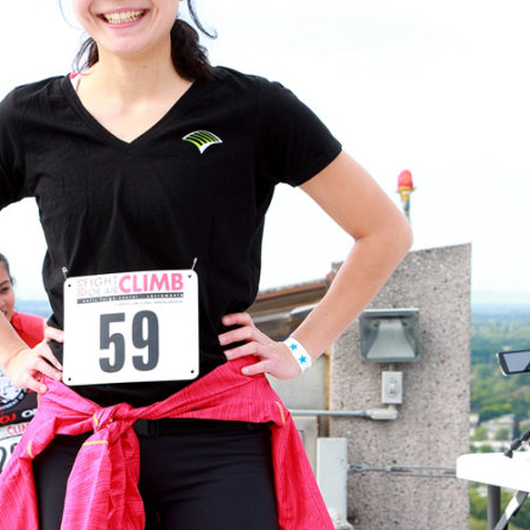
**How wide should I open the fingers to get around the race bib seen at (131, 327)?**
0.20 meters.

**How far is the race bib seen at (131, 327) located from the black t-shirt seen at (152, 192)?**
0.20 meters.

